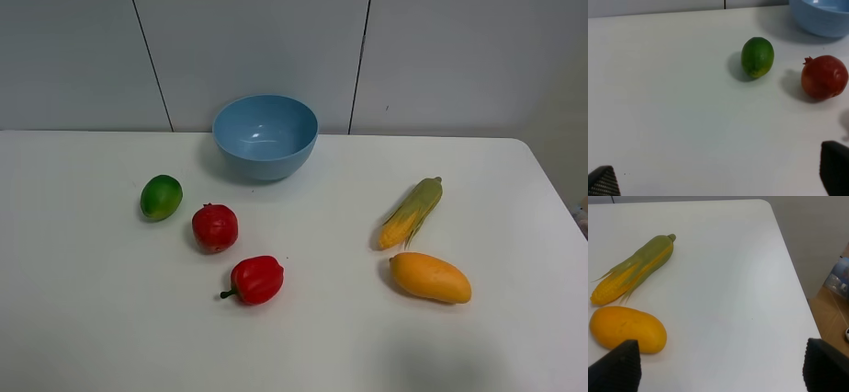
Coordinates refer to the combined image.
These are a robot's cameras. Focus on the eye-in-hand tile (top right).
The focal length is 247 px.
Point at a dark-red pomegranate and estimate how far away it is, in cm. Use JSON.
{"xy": [824, 77], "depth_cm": 39.5}
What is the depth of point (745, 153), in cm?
38.1
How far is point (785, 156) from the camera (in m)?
0.38
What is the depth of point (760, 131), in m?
0.41
